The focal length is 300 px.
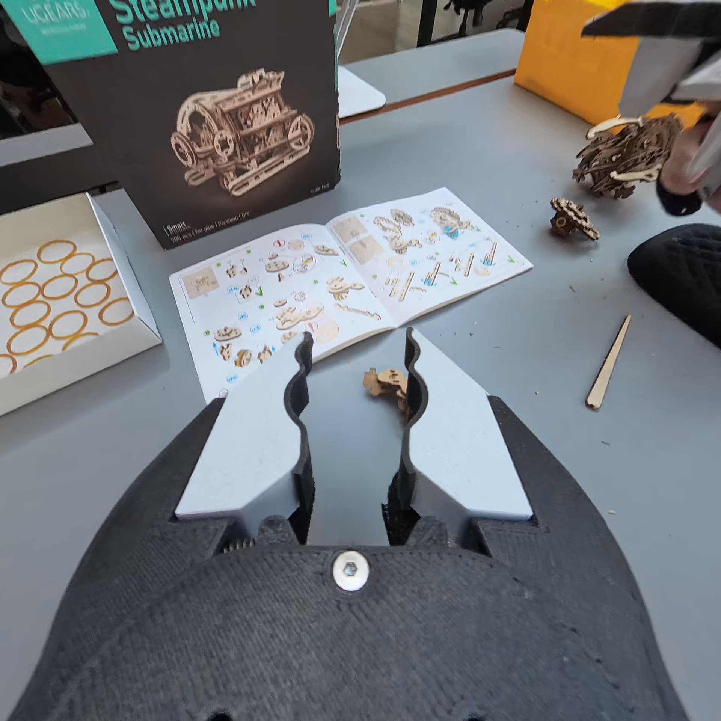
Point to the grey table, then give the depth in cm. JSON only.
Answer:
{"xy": [526, 361], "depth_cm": 23.6}

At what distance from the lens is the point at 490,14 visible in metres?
2.81

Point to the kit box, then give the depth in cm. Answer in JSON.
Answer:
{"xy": [195, 117], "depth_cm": 22.4}

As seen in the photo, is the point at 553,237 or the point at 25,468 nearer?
the point at 25,468

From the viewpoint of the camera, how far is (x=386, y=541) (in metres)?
0.17

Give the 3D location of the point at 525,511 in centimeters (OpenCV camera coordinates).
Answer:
(3.4, 3.1, 6.2)

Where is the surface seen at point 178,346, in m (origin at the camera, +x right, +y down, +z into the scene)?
(-0.141, -0.011, 0.235)

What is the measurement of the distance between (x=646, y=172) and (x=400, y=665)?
1.458ft

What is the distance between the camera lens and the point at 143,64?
0.625ft

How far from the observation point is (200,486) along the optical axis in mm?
68

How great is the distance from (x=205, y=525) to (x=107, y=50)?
0.27 meters

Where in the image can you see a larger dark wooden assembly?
[628, 156]

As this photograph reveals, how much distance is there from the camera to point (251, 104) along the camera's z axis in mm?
237

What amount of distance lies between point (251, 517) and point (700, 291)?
367 mm

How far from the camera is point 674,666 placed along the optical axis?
0.491ft

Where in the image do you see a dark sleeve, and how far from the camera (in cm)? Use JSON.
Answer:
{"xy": [682, 273], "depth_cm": 26.0}

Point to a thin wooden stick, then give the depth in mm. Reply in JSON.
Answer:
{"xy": [608, 362], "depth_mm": 233}

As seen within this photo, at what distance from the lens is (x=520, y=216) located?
32.4 cm

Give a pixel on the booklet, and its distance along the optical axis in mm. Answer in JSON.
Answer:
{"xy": [351, 281], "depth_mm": 263}

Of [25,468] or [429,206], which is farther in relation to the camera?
[429,206]

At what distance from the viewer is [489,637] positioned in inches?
1.70

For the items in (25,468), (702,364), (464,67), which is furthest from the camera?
(464,67)

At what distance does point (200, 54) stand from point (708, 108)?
0.33 meters
